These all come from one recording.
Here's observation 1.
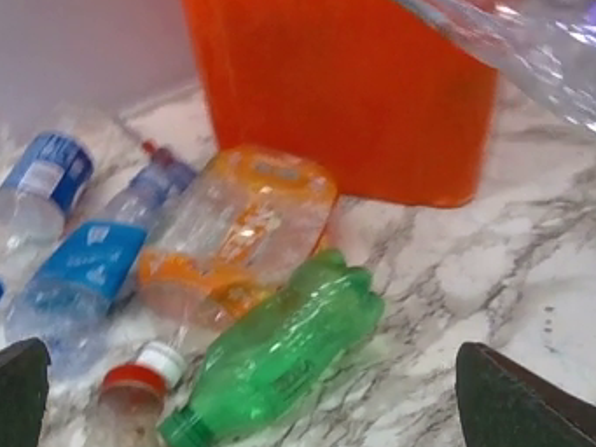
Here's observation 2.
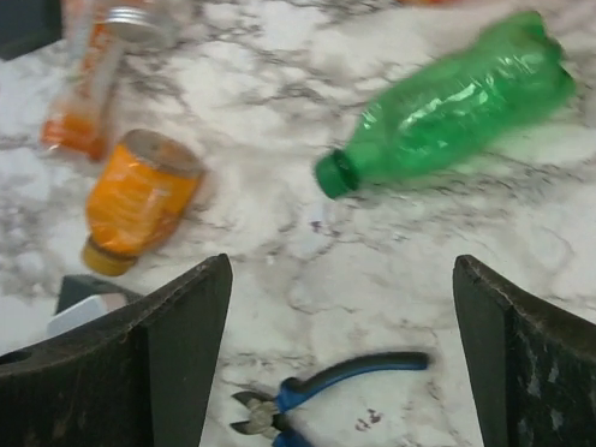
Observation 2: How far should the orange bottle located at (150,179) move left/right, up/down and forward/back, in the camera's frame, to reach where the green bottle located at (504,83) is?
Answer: Right 229 mm, up 46 mm, back 92 mm.
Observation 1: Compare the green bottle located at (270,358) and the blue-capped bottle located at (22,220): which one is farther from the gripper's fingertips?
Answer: The blue-capped bottle.
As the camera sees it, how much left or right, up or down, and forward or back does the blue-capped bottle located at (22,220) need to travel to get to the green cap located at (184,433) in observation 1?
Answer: Right 147 mm, down 134 mm, back 136 mm.
